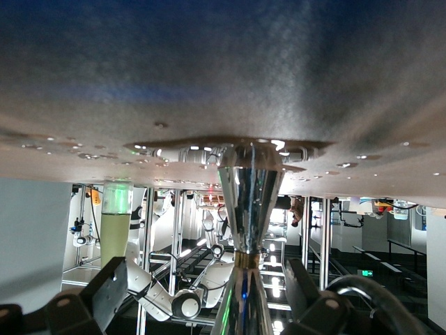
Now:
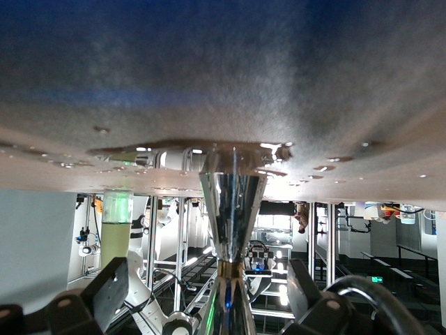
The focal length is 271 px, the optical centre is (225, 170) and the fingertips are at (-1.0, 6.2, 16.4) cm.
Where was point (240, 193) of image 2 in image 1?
[259, 187]
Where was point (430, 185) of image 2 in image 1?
[437, 183]
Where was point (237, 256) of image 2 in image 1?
[254, 248]
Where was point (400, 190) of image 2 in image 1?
[404, 187]
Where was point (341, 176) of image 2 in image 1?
[357, 173]
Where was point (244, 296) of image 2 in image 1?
[261, 286]
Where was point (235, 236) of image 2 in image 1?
[253, 228]
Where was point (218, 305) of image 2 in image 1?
[234, 296]
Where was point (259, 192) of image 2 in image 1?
[277, 186]
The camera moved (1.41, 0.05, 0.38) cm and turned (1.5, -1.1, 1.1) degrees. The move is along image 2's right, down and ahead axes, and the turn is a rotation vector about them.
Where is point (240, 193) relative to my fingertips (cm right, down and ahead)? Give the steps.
In image 1: (259, 187)
Lens distortion: small
With the camera's turn undone = (259, 187) rotated by (-1.5, 1.1, -1.1) degrees = (265, 193)
Parallax in x = 265 - 240 = 25 px
Pixels from centre = 265 - 225 = 40 px
Depth = (focal length * move right - pixels from centre * move ahead) / parallax = (271 * 1.41 - 40 * 0.38) / 25 = (382.11 - 15.2) / 25 = 366.91 / 25 = 14.7 cm
Right of the camera = (x - centre x) * depth / focal length = (240 - 225) * 14.7 / 271 = 0.8 cm
Down from the camera = (y - centre y) * depth / focal length = (193 - 170) * 14.7 / 271 = 1.2 cm
Offset = (right, down, depth) - fingertips = (0.8, 1.2, 14.7) - (-1.0, 6.2, 16.4) = (1.8, -5.0, -1.7) cm
Is that point where the fingertips would close? no
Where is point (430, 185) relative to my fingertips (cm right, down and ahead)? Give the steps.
In image 1: (437, 183)
Lens distortion: small
With the camera's turn undone = (437, 183) rotated by (-1.5, 1.1, -1.1) degrees = (446, 186)
Parallax in x = 446 - 430 = 16 px
Pixels from centre = 446 - 225 = 221 px
Depth = (focal length * move right - pixels from centre * move ahead) / parallax = (271 * 1.41 - 221 * 0.38) / 16 = (382.11 - 83.98) / 16 = 298.13 / 16 = 18.6 cm
Right of the camera ≈ 14.3 cm
Down from the camera ≈ 1.1 cm
Offset = (right, down, depth) - fingertips = (14.3, 1.1, 18.6) - (-1.0, 6.2, 16.4) = (15.3, -5.1, 2.2) cm
Is that point where the fingertips would close? no
